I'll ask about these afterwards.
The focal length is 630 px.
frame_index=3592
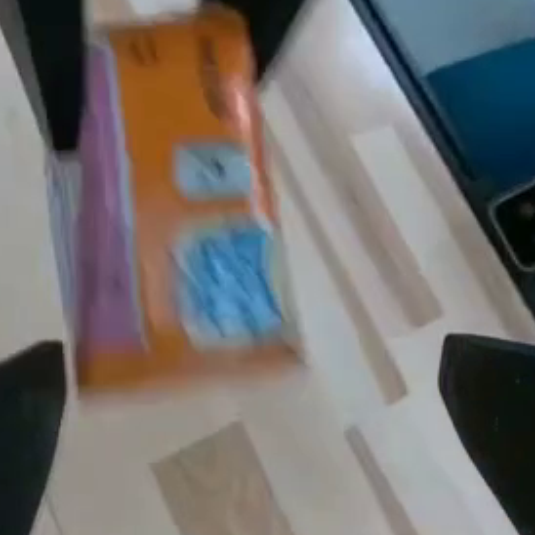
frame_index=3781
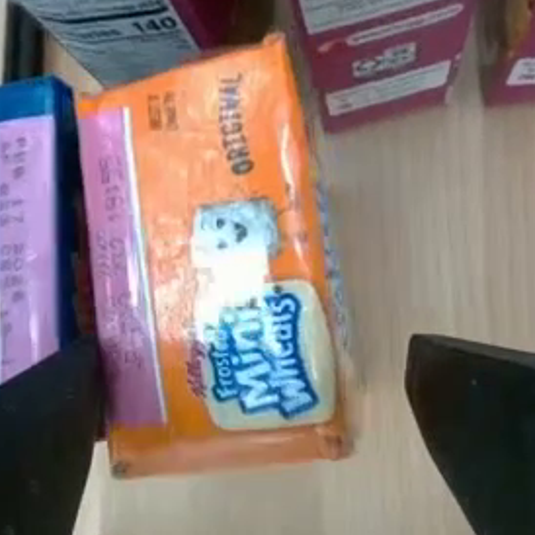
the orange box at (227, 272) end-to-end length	66 millimetres
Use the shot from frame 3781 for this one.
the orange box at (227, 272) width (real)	37 millimetres
